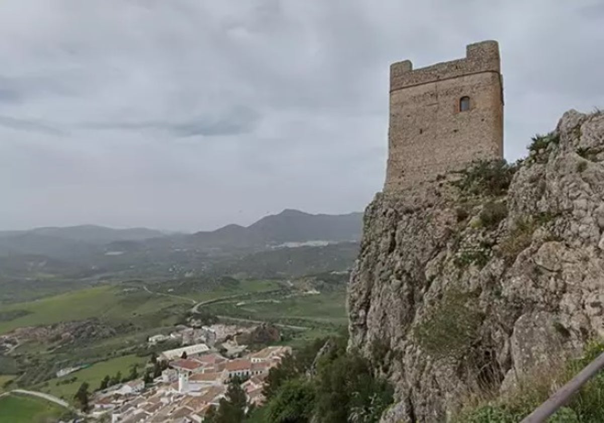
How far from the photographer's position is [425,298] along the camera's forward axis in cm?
1525

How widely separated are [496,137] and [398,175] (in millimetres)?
3798

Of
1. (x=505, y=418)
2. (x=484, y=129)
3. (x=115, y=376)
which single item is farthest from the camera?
(x=115, y=376)

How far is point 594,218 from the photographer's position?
9.91 meters

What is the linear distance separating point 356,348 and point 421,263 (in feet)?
17.1

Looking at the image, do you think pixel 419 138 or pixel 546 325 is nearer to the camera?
pixel 546 325

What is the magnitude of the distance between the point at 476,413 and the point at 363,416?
36.9 feet

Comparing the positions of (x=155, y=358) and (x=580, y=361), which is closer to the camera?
(x=580, y=361)

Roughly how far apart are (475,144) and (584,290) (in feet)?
28.8

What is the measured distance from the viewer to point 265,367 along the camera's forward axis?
6122 centimetres

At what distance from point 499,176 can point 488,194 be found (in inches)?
28.4

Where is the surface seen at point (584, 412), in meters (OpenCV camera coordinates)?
(2.87, 2.04, 4.95)

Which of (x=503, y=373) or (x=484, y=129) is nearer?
(x=503, y=373)

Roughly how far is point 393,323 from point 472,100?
8.47 m

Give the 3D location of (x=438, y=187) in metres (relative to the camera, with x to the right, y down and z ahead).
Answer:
(4.98, -0.87, 17.75)

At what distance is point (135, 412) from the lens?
50594mm

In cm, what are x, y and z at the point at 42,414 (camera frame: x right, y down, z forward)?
(-3115, 2428, 5841)

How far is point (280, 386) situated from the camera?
26812mm

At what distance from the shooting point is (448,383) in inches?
476

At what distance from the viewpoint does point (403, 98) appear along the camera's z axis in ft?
63.6

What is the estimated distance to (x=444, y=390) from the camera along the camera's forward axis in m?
12.2

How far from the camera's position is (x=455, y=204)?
54.3 ft

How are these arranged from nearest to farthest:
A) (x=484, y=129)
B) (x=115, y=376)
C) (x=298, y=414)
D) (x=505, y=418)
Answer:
1. (x=505, y=418)
2. (x=484, y=129)
3. (x=298, y=414)
4. (x=115, y=376)
